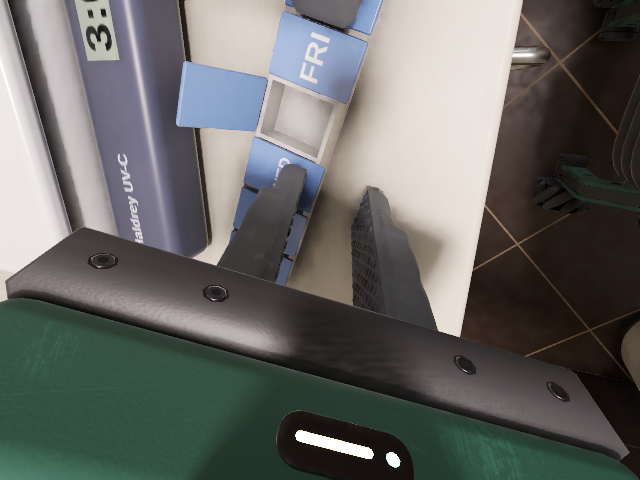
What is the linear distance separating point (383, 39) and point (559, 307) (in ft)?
3.604

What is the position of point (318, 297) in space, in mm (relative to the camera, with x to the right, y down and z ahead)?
(0, 12, 77)

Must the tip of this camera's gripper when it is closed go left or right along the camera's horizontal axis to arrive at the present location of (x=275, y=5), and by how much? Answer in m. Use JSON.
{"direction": "left", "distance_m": 0.026}

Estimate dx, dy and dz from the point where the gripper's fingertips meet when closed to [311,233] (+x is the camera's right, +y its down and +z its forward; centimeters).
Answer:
(-1.0, 1.6, 3.0)

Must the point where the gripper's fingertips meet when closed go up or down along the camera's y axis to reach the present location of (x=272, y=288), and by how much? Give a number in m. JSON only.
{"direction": "down", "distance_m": 0.030}

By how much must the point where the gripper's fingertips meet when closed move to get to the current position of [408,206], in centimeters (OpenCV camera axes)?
(4.0, 0.3, 0.3)

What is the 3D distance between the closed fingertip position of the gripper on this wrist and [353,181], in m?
0.019

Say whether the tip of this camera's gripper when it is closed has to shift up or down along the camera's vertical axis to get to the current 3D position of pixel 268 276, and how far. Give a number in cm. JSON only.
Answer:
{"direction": "down", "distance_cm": 2.9}

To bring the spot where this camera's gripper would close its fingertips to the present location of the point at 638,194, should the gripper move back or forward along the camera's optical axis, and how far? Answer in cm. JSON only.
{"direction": "forward", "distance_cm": 47.0}

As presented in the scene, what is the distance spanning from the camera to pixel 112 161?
0.195 m

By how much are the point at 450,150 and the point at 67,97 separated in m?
0.188

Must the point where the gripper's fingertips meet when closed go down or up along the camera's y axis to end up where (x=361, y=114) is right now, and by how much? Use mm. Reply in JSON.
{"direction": "up", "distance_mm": 41}

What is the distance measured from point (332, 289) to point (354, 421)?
17.0cm

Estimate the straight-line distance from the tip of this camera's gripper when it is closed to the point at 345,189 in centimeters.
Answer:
1.6

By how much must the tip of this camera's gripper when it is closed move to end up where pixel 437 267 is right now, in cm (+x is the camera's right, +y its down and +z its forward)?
(5.7, 3.4, 1.0)

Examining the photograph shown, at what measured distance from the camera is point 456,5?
5.91 inches

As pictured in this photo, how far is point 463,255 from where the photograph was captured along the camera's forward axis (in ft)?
0.613

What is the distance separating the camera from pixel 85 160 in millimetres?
196

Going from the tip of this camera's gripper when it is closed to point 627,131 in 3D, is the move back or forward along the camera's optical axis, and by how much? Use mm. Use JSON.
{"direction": "forward", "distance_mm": 350}

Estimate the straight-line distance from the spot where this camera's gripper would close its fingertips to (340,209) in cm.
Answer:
1.9
